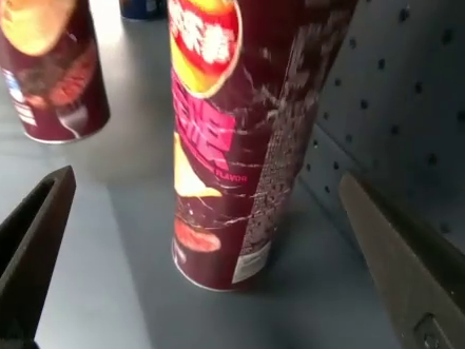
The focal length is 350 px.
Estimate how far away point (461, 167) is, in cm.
15.6
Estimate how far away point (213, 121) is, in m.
0.131
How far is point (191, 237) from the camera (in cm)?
19.5
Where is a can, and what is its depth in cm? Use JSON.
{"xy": [37, 31], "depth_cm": 18.8}
